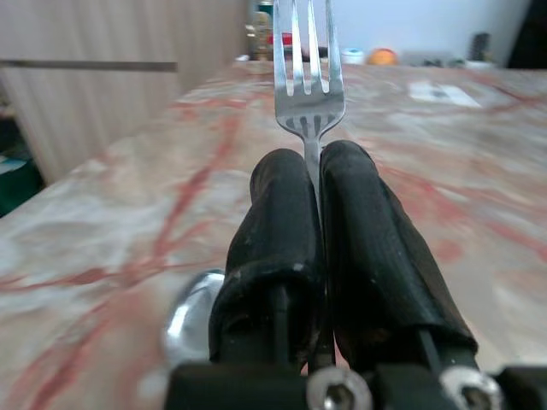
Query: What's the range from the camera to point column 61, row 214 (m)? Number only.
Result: 0.293
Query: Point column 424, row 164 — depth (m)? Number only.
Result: 0.359
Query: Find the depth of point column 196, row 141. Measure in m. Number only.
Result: 0.418
